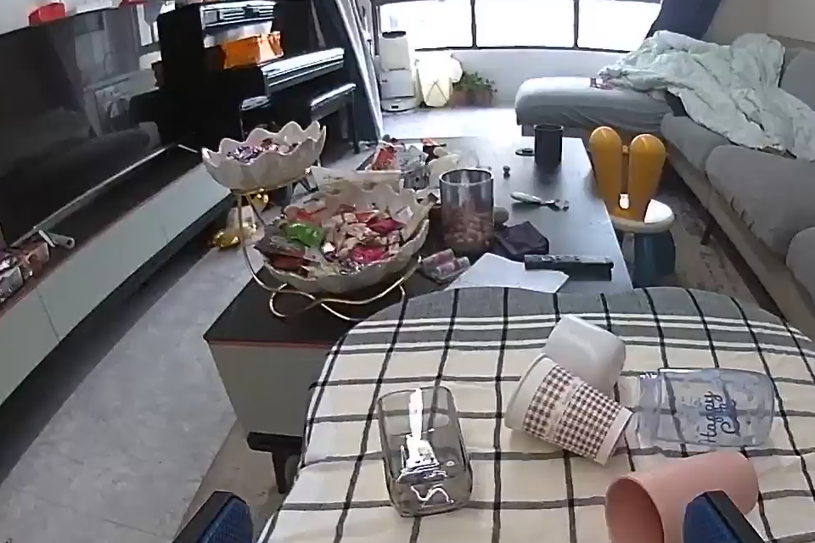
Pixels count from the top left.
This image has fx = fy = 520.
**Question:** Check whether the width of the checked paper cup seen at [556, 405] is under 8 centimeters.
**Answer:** yes

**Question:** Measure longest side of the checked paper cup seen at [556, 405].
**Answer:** 9.3 centimeters

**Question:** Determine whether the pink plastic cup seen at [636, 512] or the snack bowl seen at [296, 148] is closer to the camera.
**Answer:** the pink plastic cup

